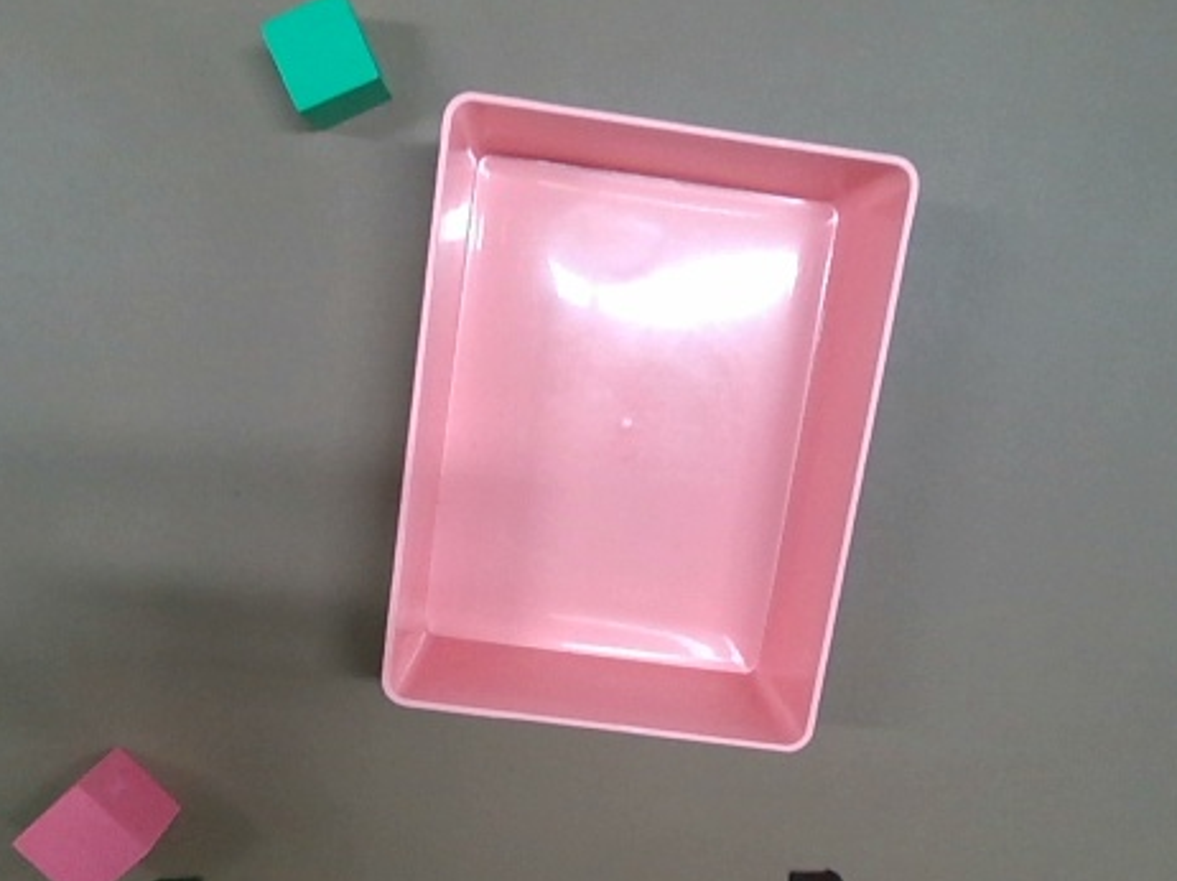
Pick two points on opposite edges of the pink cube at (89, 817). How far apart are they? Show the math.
True size ≈ 6.1 cm
Edges: (65, 792), (133, 865)
Apparent size = √((133 − 65)² + (865 − 792)²) = 100 px
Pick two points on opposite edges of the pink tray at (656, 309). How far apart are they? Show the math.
True size ≈ 32.5 cm
Edges: (598, 727), (684, 129)
Apparent size = √((684 − 598)² + (727 − 129)²) = 604 px
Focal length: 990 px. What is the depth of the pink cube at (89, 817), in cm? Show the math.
Depth = focal length × true size / apparent size = 990 × 6.1 / 100 = 60.4 cm
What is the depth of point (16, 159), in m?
0.578
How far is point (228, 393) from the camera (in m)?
0.607
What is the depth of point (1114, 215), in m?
0.591
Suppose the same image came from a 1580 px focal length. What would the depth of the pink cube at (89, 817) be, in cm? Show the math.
Depth = focal length × true size / apparent size = 1580 × 6.1 / 100 = 96.4 cm
